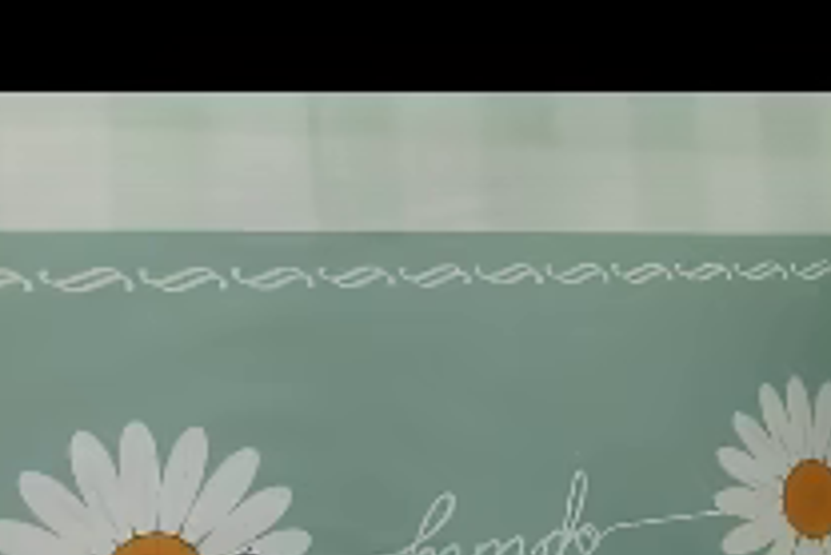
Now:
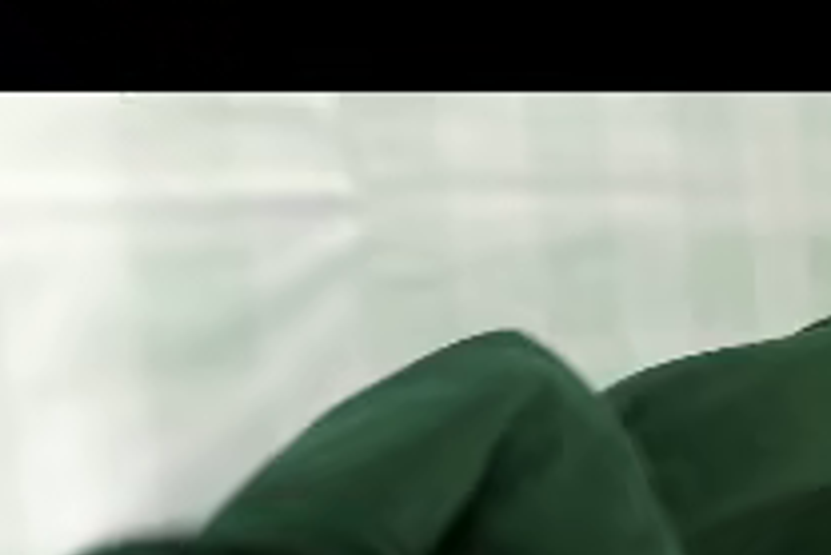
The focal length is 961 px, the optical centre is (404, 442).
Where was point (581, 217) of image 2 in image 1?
out of view
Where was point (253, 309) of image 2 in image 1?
out of view
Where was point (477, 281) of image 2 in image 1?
out of view
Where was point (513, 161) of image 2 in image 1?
out of view
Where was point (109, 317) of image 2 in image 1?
out of view
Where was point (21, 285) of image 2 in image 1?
out of view
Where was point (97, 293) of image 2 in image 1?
out of view
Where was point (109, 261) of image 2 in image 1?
out of view
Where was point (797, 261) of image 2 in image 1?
out of view
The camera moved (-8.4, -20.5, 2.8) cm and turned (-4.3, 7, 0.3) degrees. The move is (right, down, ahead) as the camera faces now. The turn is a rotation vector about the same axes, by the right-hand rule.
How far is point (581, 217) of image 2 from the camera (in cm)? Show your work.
Same point in image 1: out of view, so can't triangulate
Depth ~ 38.2 cm
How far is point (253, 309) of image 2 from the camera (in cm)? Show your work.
Same point in image 1: out of view, so can't triangulate
Depth ~ 31.2 cm
